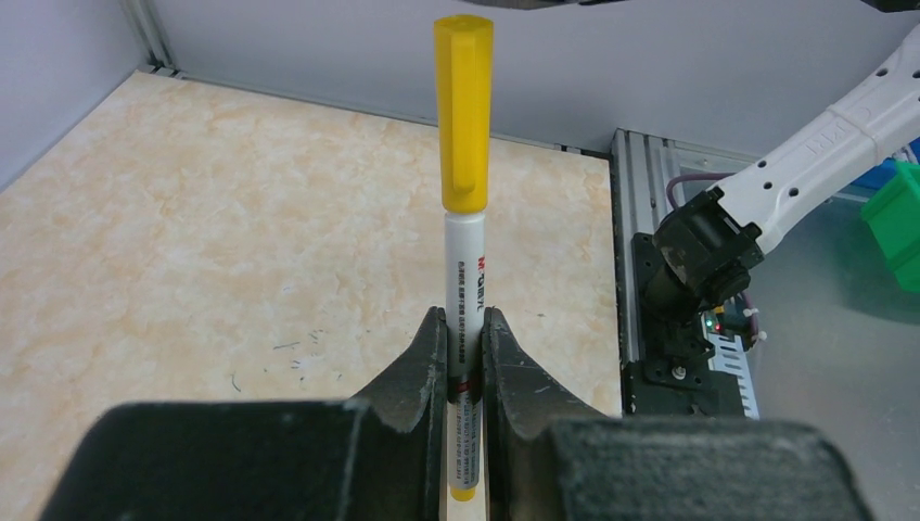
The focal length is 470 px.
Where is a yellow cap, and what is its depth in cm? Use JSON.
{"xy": [464, 29], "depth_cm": 9.1}
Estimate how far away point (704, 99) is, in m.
0.662
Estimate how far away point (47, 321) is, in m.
0.440
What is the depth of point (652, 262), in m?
0.555
